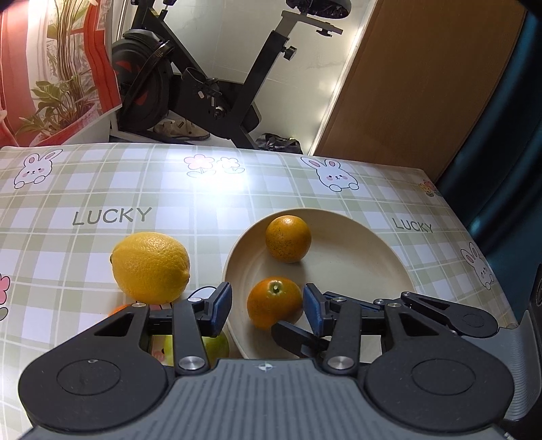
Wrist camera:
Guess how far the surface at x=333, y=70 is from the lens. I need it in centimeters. 86.0 cm
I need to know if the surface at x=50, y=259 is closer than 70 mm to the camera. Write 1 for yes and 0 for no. 0
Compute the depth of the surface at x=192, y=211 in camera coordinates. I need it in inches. 9.8 in
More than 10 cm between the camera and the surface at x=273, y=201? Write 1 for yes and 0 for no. 1
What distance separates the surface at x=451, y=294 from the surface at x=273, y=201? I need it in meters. 0.261 m
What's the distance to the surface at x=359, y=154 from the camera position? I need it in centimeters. 52.0 cm
